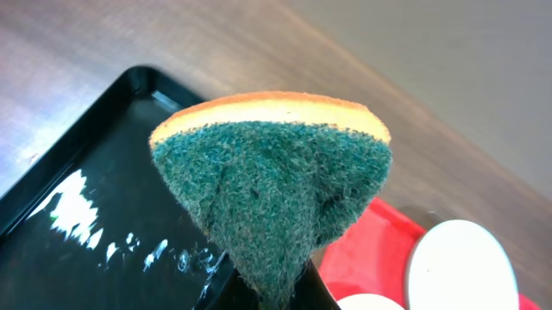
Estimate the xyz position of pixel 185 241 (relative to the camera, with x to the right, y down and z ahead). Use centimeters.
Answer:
(-9.1, 8.6, 27.9)

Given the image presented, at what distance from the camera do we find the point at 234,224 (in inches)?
2.62

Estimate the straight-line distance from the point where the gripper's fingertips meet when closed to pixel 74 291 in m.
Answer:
0.235

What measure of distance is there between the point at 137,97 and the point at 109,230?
14.1cm

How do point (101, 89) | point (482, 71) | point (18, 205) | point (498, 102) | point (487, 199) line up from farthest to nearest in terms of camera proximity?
1. point (487, 199)
2. point (498, 102)
3. point (482, 71)
4. point (101, 89)
5. point (18, 205)

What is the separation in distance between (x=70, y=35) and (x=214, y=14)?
0.174 m

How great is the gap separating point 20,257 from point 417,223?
454 millimetres

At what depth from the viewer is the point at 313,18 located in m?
0.439

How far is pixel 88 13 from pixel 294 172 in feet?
1.235

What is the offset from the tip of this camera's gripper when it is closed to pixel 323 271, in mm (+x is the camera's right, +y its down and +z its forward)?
(55, 101, 230)

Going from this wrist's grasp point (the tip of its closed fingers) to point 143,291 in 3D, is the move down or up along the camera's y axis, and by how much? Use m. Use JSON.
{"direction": "down", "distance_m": 0.090}

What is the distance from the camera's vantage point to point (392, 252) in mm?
370

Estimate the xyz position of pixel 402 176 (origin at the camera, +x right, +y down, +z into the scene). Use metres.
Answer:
(0.190, 0.032, 0.424)

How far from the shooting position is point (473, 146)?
51.7cm

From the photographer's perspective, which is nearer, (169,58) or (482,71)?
(169,58)

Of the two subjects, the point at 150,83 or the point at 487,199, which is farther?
the point at 487,199

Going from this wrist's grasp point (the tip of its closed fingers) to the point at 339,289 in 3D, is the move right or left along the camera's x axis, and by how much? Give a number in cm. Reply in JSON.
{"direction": "right", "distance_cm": 7.4}

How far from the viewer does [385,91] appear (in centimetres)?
47.0

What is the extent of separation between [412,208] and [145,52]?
0.418 m

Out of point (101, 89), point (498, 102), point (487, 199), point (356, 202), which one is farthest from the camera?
point (487, 199)

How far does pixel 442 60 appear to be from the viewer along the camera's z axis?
0.411 meters

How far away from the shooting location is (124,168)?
278mm

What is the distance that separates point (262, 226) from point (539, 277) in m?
0.639

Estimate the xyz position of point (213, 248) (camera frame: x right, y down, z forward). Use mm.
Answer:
(-65, 95, 287)

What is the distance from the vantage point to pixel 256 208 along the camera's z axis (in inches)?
2.53

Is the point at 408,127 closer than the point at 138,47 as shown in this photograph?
No

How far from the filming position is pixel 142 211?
10.75 inches
